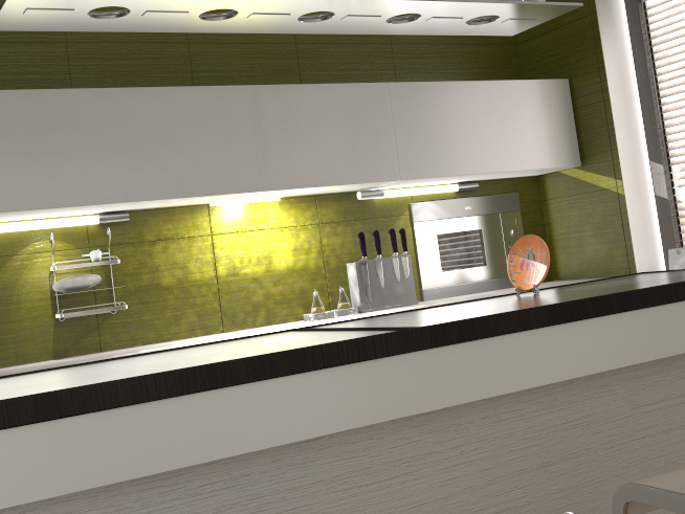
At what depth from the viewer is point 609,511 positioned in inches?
107

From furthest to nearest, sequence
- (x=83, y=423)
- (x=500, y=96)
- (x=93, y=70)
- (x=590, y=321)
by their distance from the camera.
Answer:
1. (x=500, y=96)
2. (x=93, y=70)
3. (x=590, y=321)
4. (x=83, y=423)

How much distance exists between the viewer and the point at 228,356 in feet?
6.93

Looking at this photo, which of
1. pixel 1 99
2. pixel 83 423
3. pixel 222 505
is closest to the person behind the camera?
pixel 83 423

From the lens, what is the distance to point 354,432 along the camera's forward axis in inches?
91.6

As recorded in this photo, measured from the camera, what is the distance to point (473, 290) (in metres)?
4.54

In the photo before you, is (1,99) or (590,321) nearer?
(590,321)

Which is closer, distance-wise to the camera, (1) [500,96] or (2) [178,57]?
(2) [178,57]

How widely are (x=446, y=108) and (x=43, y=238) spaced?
1827 millimetres

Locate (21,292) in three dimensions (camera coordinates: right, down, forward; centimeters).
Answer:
(-122, 14, 350)

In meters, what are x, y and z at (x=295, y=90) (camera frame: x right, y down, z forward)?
(-0.19, -0.68, 3.77)

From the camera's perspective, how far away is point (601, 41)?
4.35 meters

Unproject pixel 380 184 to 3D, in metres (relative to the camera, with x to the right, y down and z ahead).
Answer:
(0.17, -0.32, 4.08)

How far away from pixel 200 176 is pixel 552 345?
1658 millimetres

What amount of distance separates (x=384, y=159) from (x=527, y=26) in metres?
1.12

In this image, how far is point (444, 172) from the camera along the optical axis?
4.11 m

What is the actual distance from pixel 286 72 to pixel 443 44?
2.98ft

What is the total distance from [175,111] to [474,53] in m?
1.82

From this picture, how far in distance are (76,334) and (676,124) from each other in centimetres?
280

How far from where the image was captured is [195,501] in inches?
83.1

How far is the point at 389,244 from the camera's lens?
434 cm

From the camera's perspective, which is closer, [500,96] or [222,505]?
[222,505]

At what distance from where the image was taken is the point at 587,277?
181 inches
